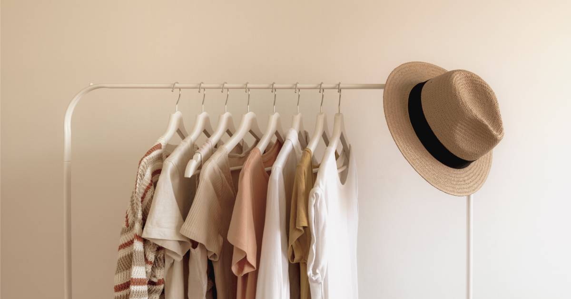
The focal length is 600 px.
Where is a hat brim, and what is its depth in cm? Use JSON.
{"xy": [412, 142], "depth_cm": 134.9}
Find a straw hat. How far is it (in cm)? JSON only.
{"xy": [443, 124], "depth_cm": 128.8}
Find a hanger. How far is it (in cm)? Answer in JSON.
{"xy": [214, 138], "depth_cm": 138.1}
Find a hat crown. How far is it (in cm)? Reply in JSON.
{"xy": [463, 113], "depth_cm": 125.3}
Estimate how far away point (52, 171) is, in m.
1.857
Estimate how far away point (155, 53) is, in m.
1.805
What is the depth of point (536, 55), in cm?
168.4
